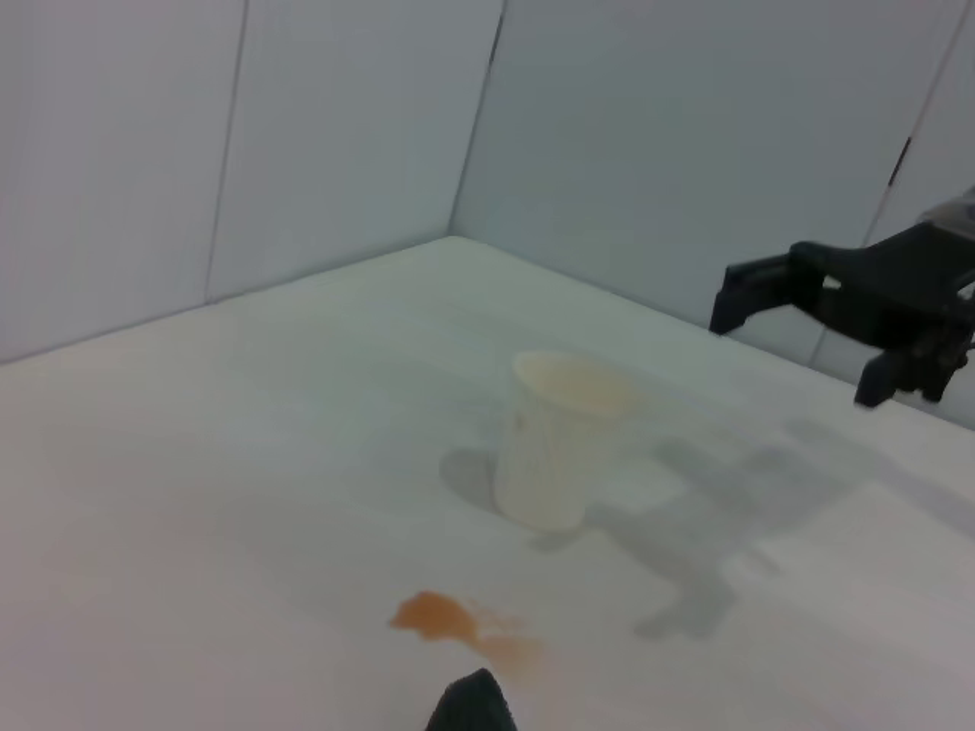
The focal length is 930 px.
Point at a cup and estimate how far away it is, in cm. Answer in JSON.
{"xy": [584, 422], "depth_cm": 46.7}
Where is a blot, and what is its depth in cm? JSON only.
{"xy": [434, 616], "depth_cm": 41.8}
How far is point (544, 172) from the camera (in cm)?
93.0
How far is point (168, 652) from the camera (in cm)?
35.8
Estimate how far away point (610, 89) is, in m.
0.880
